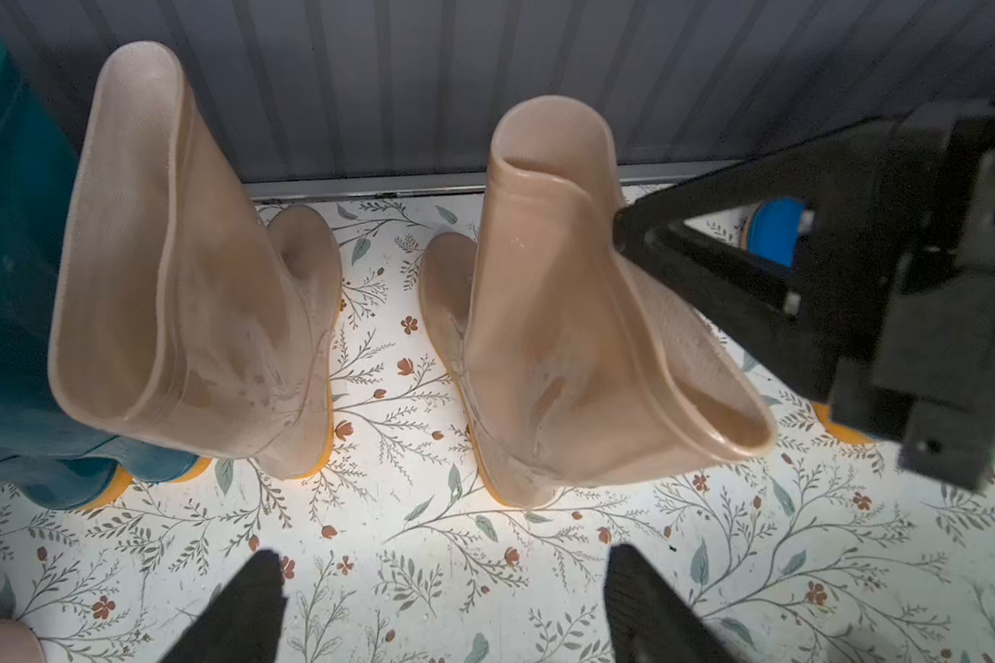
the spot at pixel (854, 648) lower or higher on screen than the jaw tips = lower
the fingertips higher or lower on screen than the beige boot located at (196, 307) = lower
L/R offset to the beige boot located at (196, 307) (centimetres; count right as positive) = -10
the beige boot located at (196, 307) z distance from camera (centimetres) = 20
